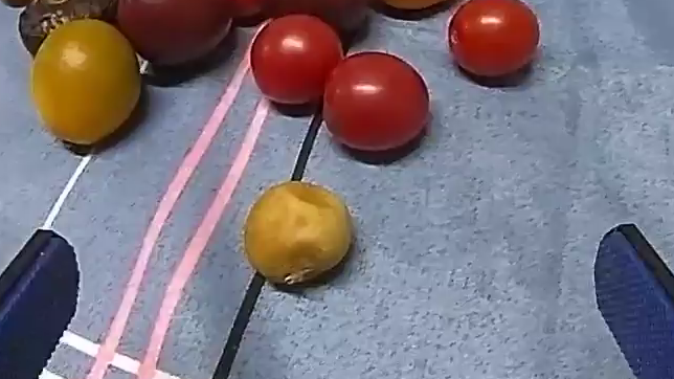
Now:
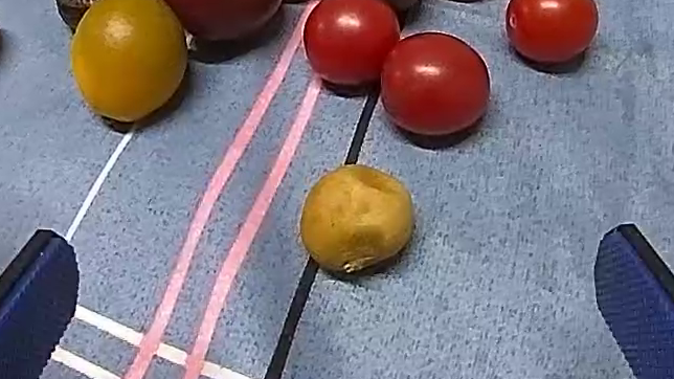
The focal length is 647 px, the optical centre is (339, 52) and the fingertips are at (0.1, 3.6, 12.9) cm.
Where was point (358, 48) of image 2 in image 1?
[301, 69]
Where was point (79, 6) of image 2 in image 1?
[39, 35]
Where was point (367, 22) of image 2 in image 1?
[310, 43]
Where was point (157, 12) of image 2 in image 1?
[110, 39]
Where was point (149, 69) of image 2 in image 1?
[104, 94]
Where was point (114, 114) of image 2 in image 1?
[72, 138]
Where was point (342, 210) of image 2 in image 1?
[280, 225]
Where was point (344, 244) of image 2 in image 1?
[284, 257]
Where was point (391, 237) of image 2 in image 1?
[328, 249]
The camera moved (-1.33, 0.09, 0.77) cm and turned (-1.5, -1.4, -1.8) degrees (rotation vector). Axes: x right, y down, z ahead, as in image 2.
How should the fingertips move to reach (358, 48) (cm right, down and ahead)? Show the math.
In image 1: (301, 69)
Lens distortion: small
With the camera's turn undone = (301, 69) rotated by (1.5, 1.4, 1.8) degrees = (317, 51)
Parallax in x = 317 - 358 = -41 px
Pixels from centre = 317 - 339 = -22 px
Depth = (focal length * move right - pixels from centre * move ahead) / parallax = (647 * (-1.33) - (-22) * 0.77) / (-41) = (-860.51 - (-16.94)) / (-41) = -843.57 / (-41) = 20.6 cm
Right of the camera = (x - centre x) * depth / focal length = (358 - 339) * 20.6 / 647 = 0.6 cm
Down from the camera = (y - centre y) * depth / focal length = (48 - 52) * 20.6 / 647 = -0.1 cm
Offset = (right, down, depth) - fingertips = (0.6, -0.1, 20.6) - (0.1, 3.6, 12.9) = (0.5, -3.7, 7.7) cm
Between the fingers? no
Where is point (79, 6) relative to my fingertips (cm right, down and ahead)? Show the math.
In image 1: (39, 35)
Lens distortion: too large to triangulate
Estimated depth ≈ 21.9 cm
Right of the camera ≈ -9.4 cm
Down from the camera ≈ -1.6 cm
Offset = (right, down, depth) - fingertips = (-9.4, -1.6, 21.9) - (0.1, 3.6, 12.9) = (-9.5, -5.2, 9.0) cm
Between the fingers? no
